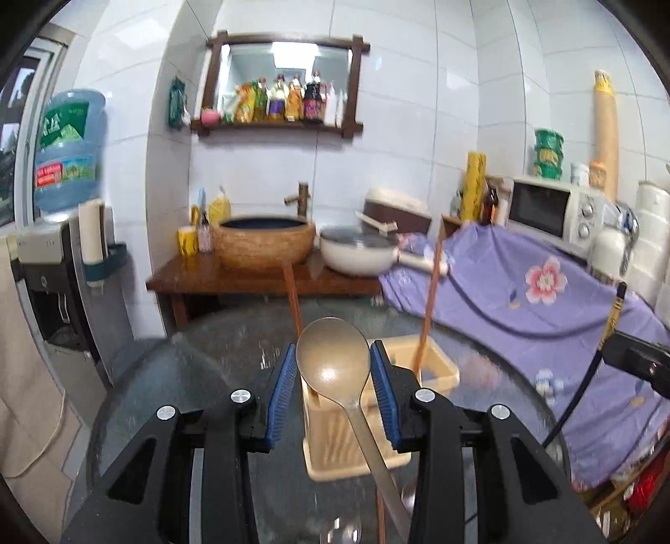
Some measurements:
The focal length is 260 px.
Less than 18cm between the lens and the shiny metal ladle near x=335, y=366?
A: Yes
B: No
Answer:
A: Yes
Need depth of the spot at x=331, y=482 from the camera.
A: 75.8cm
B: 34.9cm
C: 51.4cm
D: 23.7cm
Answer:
D: 23.7cm
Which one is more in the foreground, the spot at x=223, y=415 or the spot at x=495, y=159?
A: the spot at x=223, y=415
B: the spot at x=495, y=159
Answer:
A: the spot at x=223, y=415
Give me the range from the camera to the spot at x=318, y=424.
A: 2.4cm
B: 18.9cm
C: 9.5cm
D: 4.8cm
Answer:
B: 18.9cm
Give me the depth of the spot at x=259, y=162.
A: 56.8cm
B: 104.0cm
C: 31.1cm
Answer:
B: 104.0cm
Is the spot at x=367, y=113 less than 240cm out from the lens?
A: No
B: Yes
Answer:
B: Yes
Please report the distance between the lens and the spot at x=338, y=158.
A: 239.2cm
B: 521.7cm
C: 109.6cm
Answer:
C: 109.6cm
